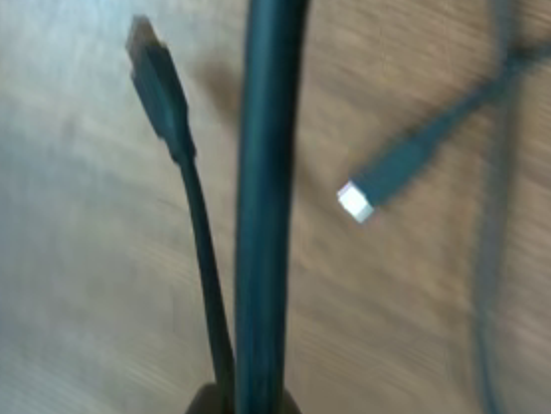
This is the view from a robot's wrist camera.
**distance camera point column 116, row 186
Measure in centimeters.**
Roughly 22.7 cm

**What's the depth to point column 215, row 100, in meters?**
Roughly 0.216 m

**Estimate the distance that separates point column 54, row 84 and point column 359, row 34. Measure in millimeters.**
Roughly 109 mm

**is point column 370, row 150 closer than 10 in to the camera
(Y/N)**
Y

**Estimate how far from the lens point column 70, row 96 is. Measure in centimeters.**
Roughly 22.6 cm

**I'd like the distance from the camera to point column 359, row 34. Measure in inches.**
Roughly 8.1 in

